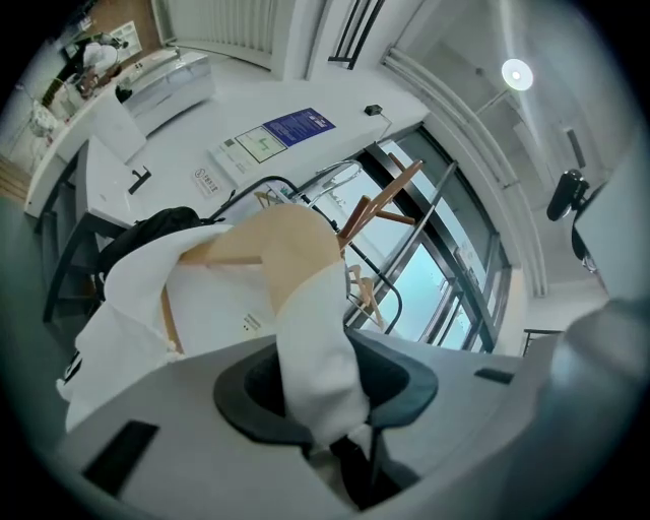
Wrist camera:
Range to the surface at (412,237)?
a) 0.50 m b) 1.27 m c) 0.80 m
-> b
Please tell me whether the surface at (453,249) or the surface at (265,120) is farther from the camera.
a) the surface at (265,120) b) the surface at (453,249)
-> b
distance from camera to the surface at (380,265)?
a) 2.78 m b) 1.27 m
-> b
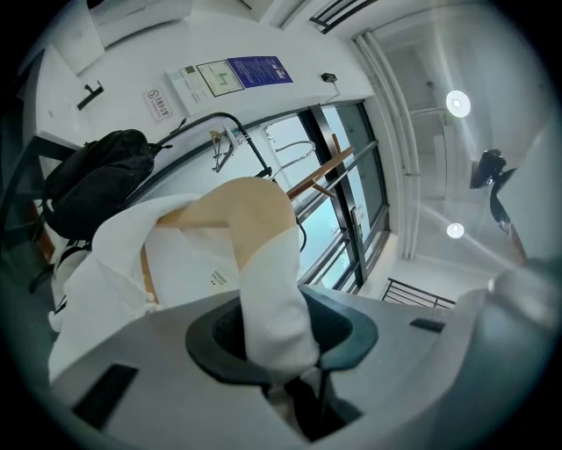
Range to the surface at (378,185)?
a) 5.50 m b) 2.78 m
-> b
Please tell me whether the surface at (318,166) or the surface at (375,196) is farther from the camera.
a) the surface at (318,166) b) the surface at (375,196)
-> b
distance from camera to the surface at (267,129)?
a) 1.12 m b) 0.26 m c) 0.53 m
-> a
